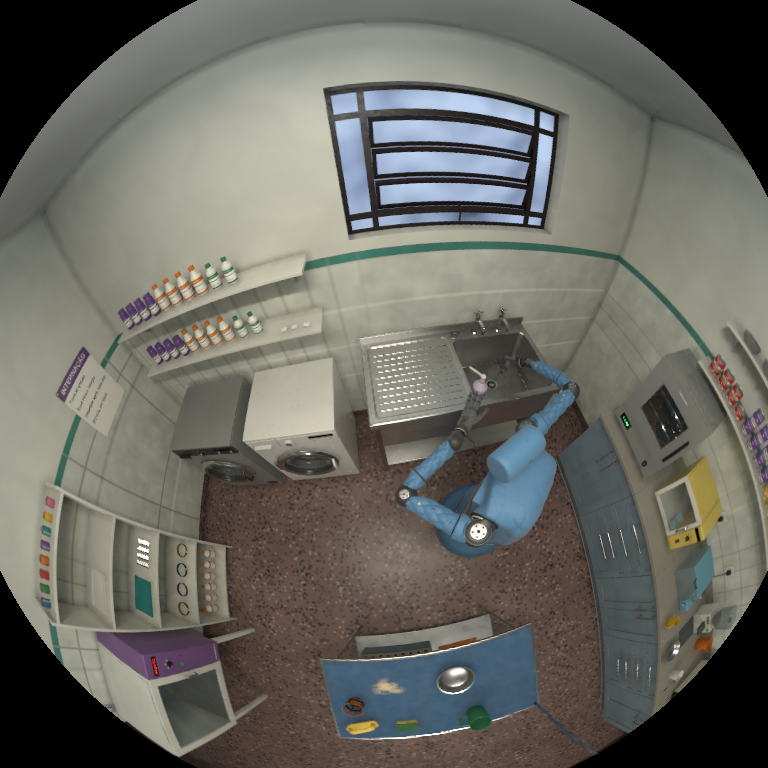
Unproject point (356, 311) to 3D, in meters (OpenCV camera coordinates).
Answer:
(-0.163, -0.431, 1.484)

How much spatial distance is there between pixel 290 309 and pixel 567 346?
238.2 cm

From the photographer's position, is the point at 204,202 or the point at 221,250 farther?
the point at 221,250

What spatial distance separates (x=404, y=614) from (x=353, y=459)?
50.51 inches

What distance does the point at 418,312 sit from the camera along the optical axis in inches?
61.05

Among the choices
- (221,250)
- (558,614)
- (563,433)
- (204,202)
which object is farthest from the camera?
(563,433)

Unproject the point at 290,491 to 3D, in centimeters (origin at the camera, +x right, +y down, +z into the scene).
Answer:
(-81.1, 93.3, 200.0)

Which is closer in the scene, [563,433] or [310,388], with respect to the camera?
[310,388]

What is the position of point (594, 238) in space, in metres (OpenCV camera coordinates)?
(1.422, -0.983, 1.124)

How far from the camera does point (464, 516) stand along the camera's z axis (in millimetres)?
832

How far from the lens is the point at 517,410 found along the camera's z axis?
57.85 inches

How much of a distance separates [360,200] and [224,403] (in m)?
1.54

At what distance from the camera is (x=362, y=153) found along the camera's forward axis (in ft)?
2.77

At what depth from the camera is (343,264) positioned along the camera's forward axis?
122.7cm

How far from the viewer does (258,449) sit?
4.691 ft

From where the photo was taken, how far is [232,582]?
147.4 centimetres

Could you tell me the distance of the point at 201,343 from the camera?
1268 millimetres

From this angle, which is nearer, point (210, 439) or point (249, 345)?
point (249, 345)

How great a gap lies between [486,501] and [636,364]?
173.0 centimetres

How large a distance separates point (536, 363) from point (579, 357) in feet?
4.55

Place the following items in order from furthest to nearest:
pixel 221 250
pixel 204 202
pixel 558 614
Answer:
pixel 558 614
pixel 221 250
pixel 204 202

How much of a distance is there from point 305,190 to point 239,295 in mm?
693

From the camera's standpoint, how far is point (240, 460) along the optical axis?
1566 millimetres
